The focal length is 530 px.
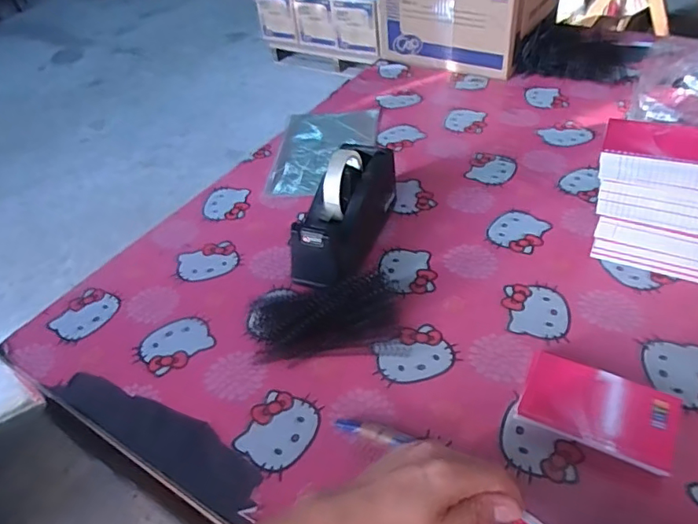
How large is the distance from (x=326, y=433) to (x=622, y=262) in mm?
420

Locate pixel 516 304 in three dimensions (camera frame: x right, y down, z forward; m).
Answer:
(0.197, 0.051, 0.618)

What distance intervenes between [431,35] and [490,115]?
0.839ft

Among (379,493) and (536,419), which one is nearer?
(379,493)

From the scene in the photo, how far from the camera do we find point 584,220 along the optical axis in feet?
2.35

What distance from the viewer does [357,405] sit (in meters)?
0.54

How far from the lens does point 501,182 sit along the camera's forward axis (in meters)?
0.80

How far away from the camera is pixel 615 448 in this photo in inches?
18.49

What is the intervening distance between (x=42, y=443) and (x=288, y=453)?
1370 mm

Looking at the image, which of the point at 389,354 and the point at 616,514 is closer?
the point at 616,514

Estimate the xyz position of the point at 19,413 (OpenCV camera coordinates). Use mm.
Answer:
(-1033, 474, 1676)

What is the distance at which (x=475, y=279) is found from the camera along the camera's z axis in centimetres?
65.2

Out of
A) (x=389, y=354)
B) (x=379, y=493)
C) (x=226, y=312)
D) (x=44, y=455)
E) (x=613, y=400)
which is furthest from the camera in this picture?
(x=44, y=455)

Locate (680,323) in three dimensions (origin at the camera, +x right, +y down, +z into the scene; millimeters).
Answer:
(366, 68, 574)

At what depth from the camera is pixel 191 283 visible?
0.71 metres

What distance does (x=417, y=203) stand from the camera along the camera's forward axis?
779 mm

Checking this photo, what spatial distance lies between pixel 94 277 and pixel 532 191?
637mm

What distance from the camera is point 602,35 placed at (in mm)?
1105

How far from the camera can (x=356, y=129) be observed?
960 millimetres

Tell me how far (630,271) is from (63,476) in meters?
1.52

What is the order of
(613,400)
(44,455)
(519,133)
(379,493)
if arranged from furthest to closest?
(44,455)
(519,133)
(613,400)
(379,493)

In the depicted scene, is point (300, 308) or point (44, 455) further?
point (44, 455)

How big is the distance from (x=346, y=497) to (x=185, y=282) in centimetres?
43.2
